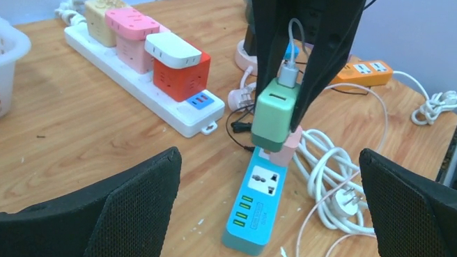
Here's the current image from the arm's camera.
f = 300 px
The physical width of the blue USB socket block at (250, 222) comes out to 5 centimetres.
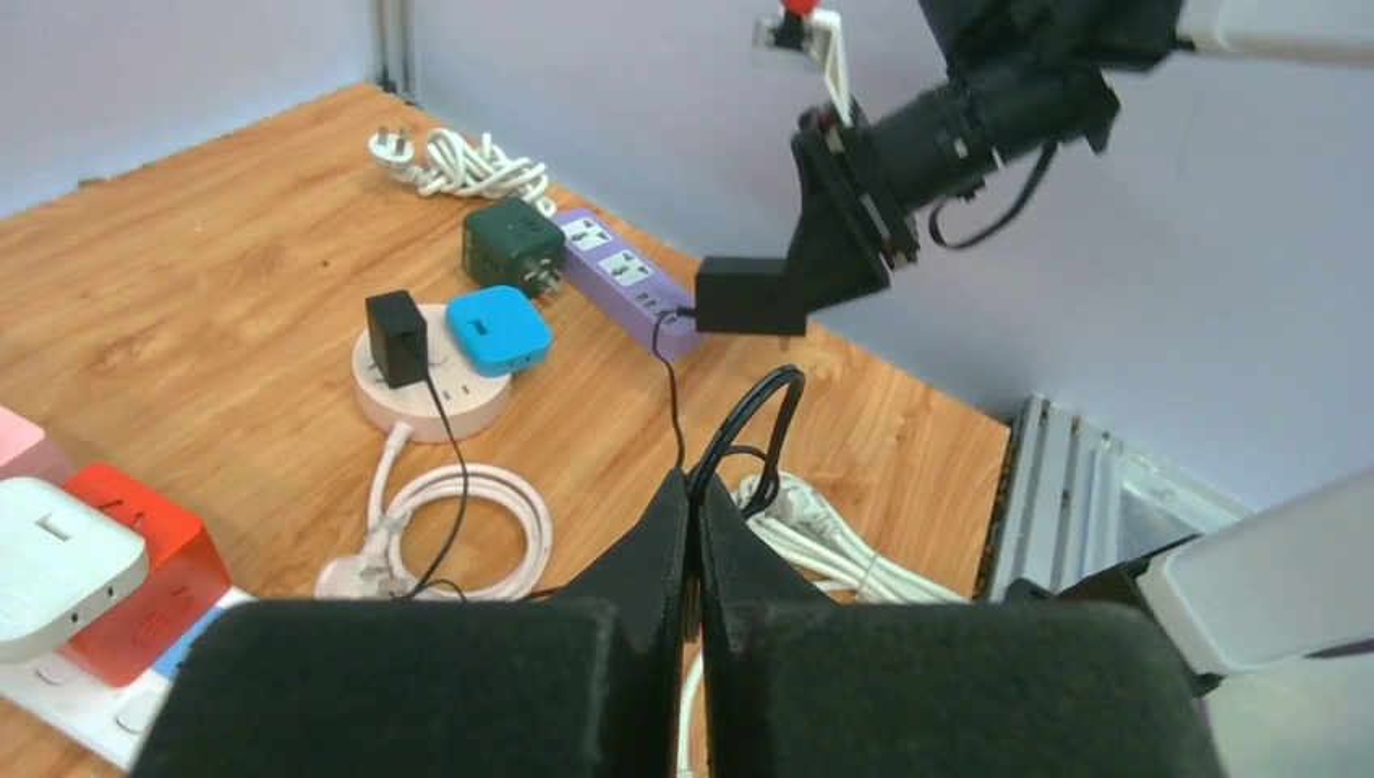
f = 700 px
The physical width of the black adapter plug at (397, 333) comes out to 3 centimetres.
